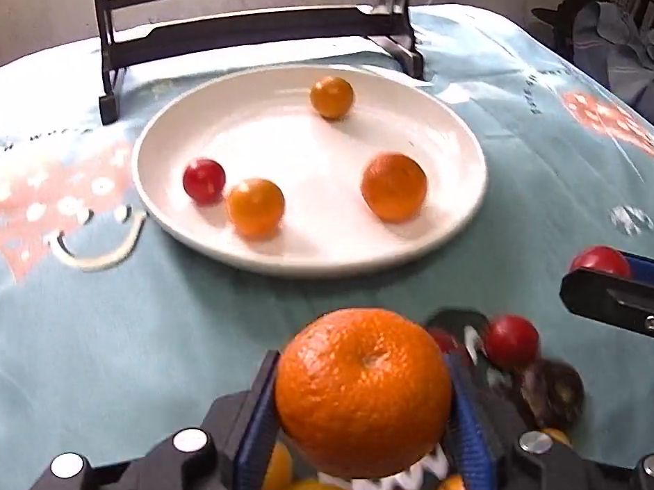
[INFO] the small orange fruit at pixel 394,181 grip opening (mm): 43
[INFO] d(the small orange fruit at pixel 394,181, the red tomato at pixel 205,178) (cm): 12.2
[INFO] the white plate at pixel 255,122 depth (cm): 35.2
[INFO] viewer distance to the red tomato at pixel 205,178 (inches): 10.3
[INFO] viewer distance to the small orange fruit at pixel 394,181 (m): 0.265
